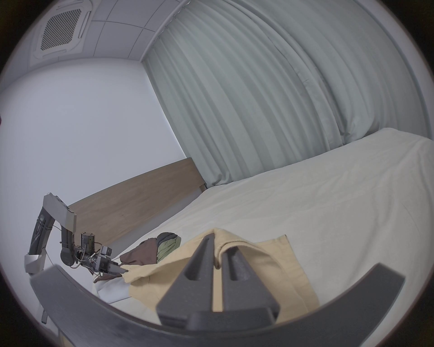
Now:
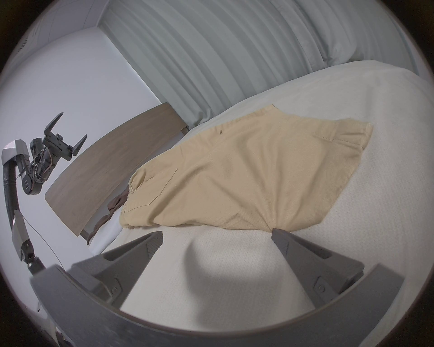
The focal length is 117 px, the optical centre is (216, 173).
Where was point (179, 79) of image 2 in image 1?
[205, 141]
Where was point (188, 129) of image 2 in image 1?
[206, 186]
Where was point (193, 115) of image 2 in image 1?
[212, 175]
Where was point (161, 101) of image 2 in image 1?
[185, 155]
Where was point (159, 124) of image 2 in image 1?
[180, 179]
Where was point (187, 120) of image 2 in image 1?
[206, 179]
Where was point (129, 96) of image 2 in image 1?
[158, 145]
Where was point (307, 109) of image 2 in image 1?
[312, 250]
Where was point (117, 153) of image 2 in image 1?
[136, 199]
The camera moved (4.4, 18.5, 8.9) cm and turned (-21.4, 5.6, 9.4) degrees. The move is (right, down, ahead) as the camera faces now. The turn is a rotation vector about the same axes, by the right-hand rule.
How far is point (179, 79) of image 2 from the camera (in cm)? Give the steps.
In image 1: (205, 141)
Lens distortion: too large to triangulate
Depth by eye ≈ 97.7 cm
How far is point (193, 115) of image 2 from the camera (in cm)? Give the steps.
In image 1: (212, 175)
Lens distortion: too large to triangulate
Depth by eye ≈ 120.5 cm
